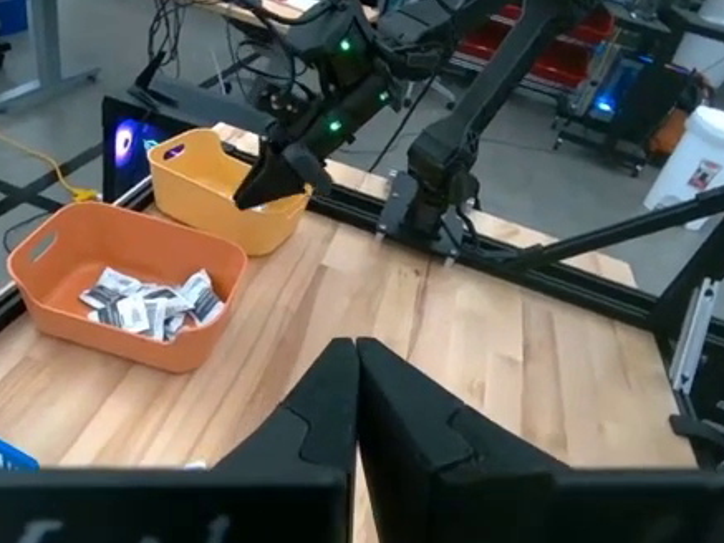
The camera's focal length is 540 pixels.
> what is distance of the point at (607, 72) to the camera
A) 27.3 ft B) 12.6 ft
B
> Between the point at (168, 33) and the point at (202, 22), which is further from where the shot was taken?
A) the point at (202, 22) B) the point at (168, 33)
A
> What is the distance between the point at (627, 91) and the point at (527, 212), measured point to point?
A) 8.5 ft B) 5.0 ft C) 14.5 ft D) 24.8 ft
B
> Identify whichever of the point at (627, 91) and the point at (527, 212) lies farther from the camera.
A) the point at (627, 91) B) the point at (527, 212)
A
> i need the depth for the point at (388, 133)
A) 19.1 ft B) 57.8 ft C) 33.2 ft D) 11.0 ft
D
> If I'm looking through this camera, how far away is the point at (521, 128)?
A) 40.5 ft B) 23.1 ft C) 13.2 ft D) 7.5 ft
C
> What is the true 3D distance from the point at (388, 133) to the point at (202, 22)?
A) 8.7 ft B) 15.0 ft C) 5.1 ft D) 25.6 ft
C
